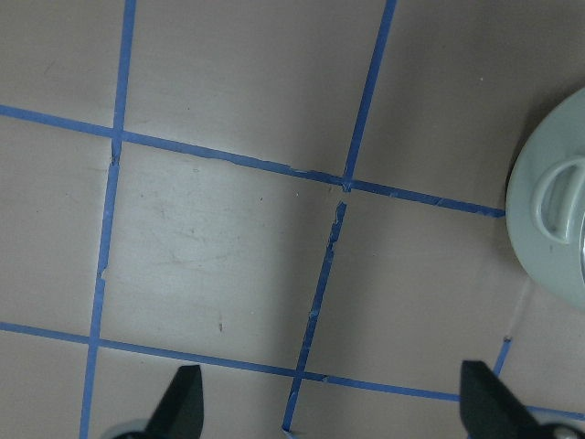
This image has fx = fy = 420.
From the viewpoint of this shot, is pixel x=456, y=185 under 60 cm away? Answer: yes
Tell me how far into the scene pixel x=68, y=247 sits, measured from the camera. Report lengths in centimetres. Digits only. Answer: 45.1
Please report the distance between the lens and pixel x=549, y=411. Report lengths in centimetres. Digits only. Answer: 53.8
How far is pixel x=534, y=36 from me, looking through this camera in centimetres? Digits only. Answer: 41.8
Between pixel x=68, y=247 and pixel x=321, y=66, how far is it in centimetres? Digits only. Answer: 32.4
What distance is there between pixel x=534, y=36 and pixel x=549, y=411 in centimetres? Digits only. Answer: 45.1
